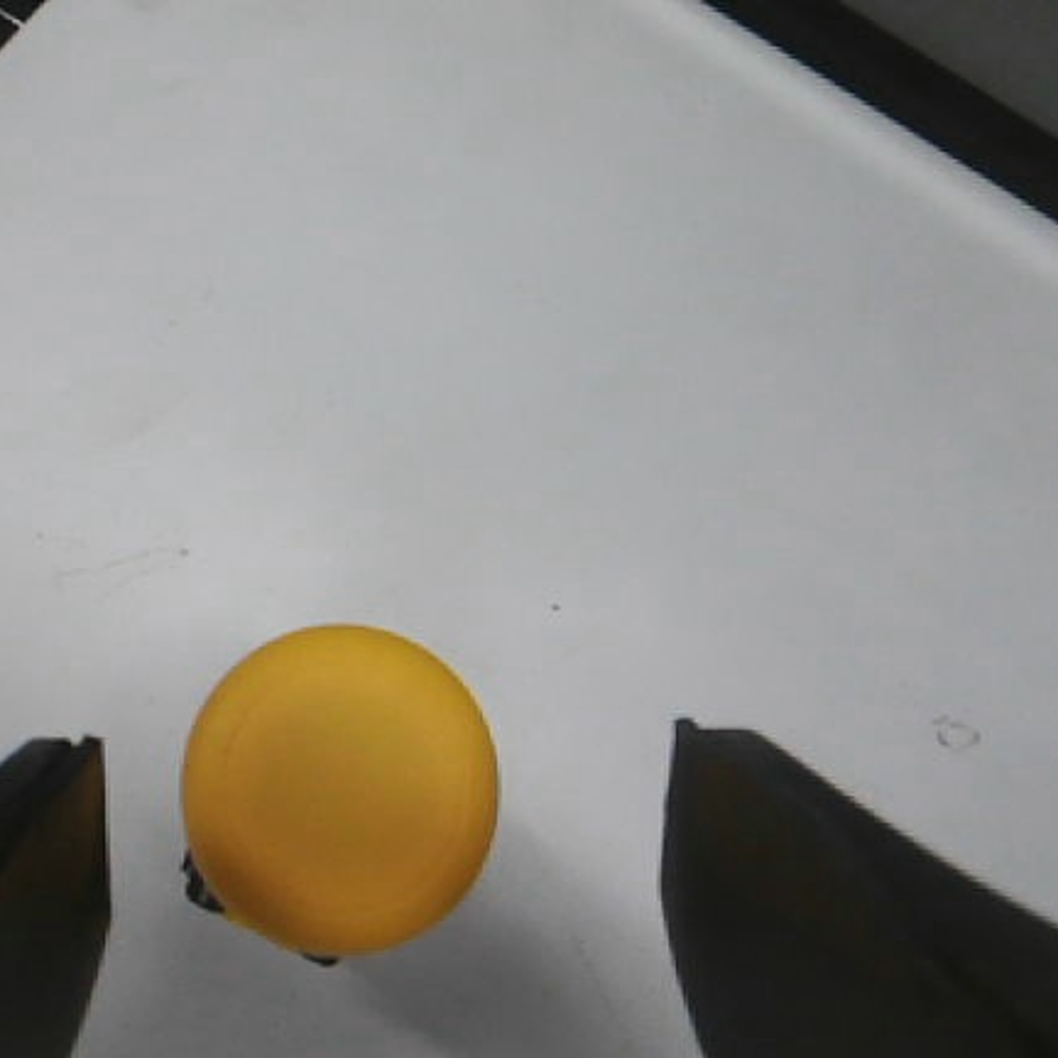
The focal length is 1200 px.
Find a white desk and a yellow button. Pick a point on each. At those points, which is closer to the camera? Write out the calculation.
White desk: pixel (410, 344), depth ≈ 24.2 cm
Yellow button: pixel (339, 784), depth ≈ 14.3 cm
Comparison: 14.3 < 24.2
Closer to the camera: yellow button
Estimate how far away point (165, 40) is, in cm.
25.4
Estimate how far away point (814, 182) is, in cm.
26.5
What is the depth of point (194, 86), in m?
0.25
